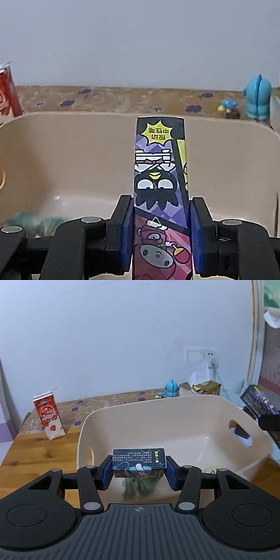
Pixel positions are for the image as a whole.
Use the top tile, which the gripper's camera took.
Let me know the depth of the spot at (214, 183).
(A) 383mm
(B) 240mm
A
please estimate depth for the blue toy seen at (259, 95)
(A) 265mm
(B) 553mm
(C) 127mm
B
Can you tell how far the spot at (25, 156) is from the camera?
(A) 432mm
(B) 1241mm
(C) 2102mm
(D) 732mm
A
